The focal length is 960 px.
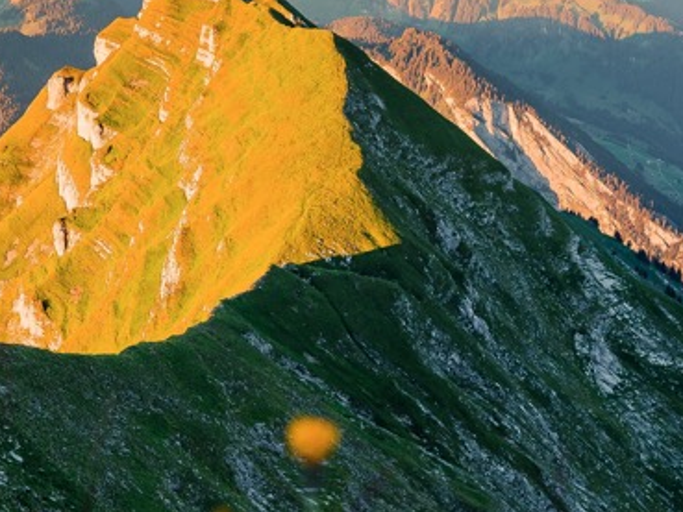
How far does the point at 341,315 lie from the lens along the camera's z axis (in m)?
79.4

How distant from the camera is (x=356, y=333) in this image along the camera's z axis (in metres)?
78.5

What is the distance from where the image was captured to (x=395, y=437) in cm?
6656

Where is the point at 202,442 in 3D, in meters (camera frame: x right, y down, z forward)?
(-7.27, 9.71, 49.27)

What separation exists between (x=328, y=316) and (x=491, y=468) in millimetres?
17319

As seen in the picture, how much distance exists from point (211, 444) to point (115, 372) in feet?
21.1

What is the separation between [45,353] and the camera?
158 ft

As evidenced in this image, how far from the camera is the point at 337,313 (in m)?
79.3

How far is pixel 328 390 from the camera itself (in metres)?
67.4

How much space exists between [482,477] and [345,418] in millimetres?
15409

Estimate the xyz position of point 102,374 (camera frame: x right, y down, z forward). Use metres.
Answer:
(-12.50, 6.19, 49.17)

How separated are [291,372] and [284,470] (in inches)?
601

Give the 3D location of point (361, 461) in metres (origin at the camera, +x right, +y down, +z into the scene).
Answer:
(1.10, 12.23, 57.10)

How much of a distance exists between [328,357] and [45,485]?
3794 centimetres

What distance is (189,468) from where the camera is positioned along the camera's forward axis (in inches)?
1814

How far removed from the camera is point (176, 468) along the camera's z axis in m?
45.2

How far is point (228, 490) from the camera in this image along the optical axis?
46346 millimetres
